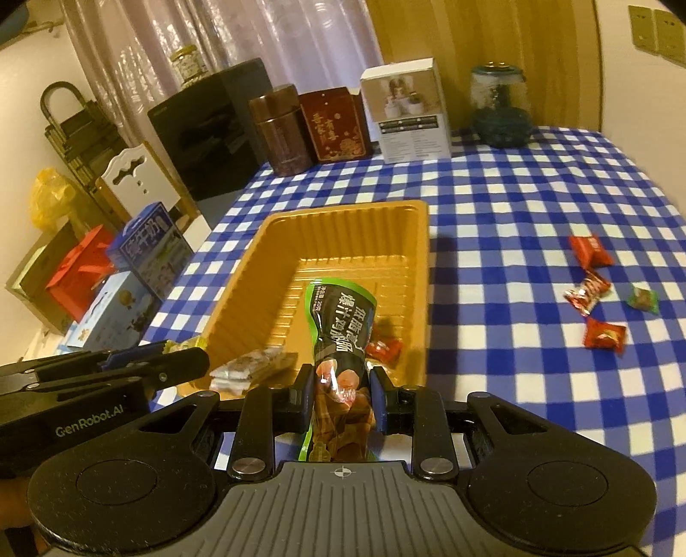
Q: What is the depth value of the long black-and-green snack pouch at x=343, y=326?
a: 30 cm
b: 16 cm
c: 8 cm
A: b
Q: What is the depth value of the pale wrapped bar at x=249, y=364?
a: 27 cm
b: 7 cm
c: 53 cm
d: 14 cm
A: a
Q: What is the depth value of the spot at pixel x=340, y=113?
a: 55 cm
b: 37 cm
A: a
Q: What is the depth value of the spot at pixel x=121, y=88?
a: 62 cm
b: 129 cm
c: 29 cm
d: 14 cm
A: b
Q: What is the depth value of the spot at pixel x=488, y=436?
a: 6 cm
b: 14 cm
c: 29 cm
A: a
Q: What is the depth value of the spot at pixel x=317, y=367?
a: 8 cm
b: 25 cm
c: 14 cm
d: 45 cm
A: c
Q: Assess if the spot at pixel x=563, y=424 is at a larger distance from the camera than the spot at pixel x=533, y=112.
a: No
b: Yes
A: a
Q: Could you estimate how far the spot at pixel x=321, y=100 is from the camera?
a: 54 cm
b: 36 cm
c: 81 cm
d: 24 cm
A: a
